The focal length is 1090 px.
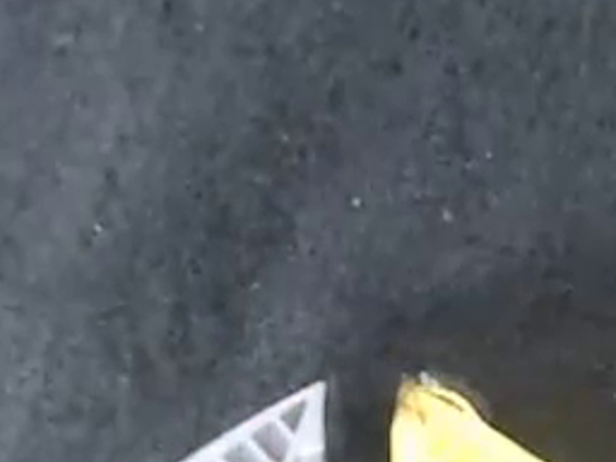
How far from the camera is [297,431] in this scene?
11.5cm

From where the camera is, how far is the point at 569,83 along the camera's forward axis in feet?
0.385

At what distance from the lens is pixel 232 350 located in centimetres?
12.6

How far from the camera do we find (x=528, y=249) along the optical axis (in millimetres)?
122

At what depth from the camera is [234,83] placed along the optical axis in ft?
0.391

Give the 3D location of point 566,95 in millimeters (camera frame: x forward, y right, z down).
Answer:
(118, 28, -15)

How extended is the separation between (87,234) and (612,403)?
63 mm

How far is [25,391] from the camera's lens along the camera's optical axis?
0.421 ft

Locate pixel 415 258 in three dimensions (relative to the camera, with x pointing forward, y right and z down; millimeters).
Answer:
(123, 12, 3)

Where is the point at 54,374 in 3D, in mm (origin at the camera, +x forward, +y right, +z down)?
(128, -29, 16)

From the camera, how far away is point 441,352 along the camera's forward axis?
0.410ft

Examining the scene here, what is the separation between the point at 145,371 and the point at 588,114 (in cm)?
5.8

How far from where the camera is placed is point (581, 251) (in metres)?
0.122

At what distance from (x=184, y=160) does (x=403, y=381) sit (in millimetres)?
35

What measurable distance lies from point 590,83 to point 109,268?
0.187 feet

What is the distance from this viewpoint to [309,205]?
12.2 cm

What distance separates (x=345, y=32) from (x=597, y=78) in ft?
0.091
